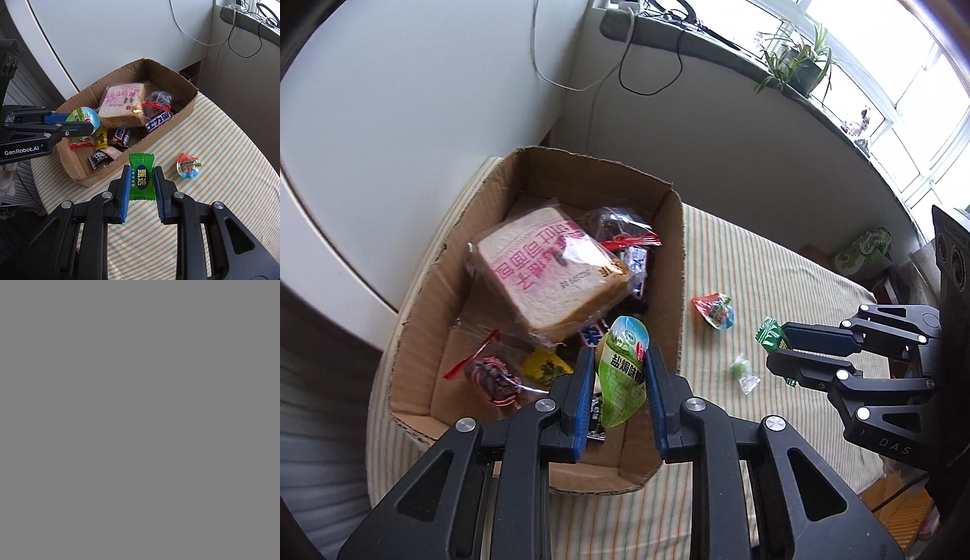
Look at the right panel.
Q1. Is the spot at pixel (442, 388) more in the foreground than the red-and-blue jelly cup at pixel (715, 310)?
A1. yes

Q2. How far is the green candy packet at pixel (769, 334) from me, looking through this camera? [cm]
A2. The range from the camera to the green candy packet at pixel (769, 334) is 12.8 centimeters.

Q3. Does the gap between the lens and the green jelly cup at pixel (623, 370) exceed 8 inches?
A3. no

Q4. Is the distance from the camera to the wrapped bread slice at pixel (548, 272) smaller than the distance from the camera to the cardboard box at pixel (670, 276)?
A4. yes

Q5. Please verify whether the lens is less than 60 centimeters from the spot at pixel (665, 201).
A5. yes

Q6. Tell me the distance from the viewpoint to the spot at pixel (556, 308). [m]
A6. The range from the camera to the spot at pixel (556, 308) is 0.167 meters.

